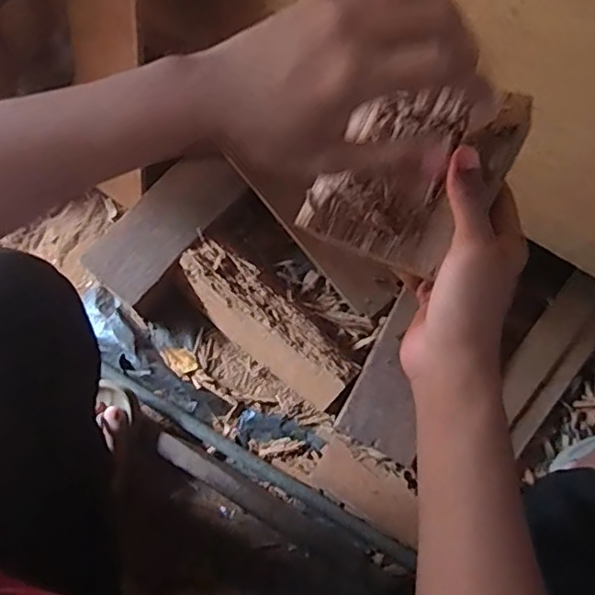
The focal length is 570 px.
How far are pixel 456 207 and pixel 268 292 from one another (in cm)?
54.6

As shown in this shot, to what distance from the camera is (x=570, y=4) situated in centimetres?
58.0

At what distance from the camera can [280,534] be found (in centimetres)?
81.3

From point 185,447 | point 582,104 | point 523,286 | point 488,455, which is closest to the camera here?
point 488,455

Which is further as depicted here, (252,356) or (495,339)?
(252,356)

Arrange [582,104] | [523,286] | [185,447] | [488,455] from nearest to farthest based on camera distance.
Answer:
[488,455], [582,104], [185,447], [523,286]

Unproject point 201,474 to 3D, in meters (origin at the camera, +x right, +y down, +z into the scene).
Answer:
(-0.137, 0.253, 0.821)

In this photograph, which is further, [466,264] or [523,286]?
[523,286]

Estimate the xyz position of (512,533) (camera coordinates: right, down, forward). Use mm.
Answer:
(120, 131, 319)

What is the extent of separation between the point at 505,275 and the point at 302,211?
0.142 m

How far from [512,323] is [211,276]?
1.532 feet

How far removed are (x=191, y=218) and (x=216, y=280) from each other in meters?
0.108

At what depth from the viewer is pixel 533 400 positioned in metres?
0.861

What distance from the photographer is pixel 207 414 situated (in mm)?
860

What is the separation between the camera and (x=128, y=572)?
2.586 feet

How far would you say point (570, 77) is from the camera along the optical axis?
647 millimetres

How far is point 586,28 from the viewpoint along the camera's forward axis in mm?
594

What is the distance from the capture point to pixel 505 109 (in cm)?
35.6

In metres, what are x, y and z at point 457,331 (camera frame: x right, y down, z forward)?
(0.095, 0.020, 0.342)

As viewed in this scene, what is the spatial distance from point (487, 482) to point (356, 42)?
0.248 m

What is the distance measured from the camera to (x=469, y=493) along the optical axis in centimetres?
33.3

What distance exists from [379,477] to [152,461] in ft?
1.076
